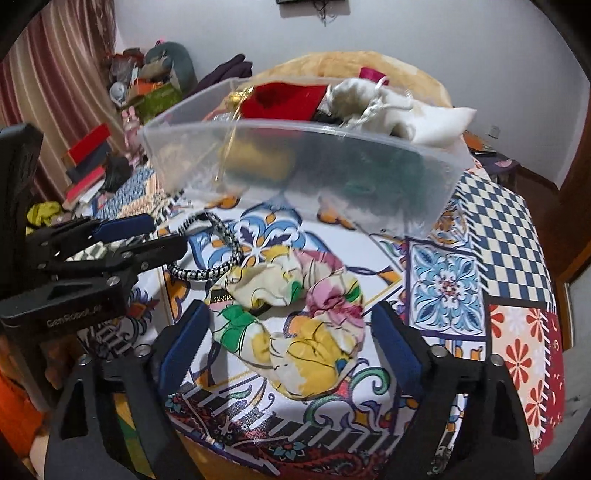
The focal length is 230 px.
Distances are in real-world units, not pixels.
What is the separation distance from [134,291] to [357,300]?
0.154m

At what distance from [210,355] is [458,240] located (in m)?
0.193

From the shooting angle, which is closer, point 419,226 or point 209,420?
point 209,420

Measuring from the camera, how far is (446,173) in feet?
0.324

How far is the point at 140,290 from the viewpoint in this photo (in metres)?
0.141

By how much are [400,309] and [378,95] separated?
0.409 ft

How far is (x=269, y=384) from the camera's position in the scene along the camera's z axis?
10.0 centimetres

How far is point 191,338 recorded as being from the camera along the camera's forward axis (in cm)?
8.5

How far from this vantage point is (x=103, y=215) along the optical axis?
20.6 cm

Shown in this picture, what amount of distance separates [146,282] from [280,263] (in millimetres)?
104

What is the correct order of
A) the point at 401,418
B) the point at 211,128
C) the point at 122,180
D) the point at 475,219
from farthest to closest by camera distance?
1. the point at 122,180
2. the point at 475,219
3. the point at 211,128
4. the point at 401,418

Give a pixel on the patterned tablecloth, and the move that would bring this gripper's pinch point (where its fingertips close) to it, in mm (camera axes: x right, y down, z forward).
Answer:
(447,288), offset (104, -8, -6)

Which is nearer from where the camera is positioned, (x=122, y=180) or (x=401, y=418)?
(x=401, y=418)

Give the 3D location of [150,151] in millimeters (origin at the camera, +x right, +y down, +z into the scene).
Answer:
(-123, -84, 165)

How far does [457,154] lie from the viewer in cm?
10.1

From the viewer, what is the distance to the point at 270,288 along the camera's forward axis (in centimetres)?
11.7

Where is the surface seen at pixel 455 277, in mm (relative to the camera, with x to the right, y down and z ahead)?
(116, 22, 127)

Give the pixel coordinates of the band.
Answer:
(218, 258)

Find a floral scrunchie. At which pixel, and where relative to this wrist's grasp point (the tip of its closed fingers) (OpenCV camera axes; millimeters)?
(296,318), offset (3, 4, -6)

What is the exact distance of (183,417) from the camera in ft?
0.283
